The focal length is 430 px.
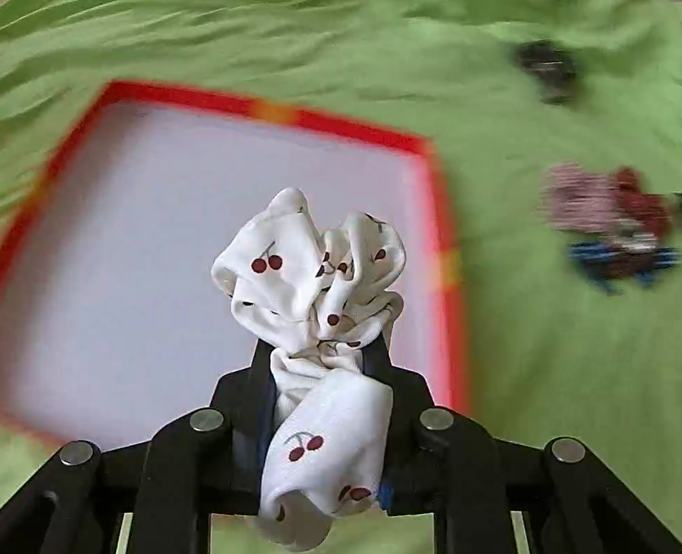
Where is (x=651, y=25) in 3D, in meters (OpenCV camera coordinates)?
(0.516, -0.384, 0.477)

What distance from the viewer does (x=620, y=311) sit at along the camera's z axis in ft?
1.02

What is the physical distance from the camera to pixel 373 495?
7.3 cm

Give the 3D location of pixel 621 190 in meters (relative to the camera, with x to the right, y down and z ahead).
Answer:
(0.297, -0.081, 0.379)

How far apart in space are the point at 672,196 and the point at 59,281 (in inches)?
24.97

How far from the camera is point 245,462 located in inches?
2.85

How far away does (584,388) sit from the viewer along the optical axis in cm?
26.3

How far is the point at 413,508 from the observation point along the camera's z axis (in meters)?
0.07

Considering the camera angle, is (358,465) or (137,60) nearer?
(358,465)

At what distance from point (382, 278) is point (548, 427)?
19.9 cm

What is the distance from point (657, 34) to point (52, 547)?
32.62 inches

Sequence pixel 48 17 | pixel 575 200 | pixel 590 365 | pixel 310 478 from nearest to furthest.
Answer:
pixel 310 478 < pixel 590 365 < pixel 575 200 < pixel 48 17

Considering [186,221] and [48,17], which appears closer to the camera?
[186,221]

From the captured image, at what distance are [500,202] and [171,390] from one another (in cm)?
28.8

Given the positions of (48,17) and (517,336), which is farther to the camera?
(48,17)

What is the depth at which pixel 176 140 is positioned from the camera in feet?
0.98

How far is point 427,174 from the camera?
314mm

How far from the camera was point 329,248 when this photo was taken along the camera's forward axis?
0.351 feet

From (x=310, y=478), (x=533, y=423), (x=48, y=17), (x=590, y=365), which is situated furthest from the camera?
(x=48, y=17)

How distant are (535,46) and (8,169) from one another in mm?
572

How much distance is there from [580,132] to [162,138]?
458mm

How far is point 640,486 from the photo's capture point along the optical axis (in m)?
0.22

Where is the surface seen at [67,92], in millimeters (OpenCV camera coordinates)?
(-243, -157, 300)
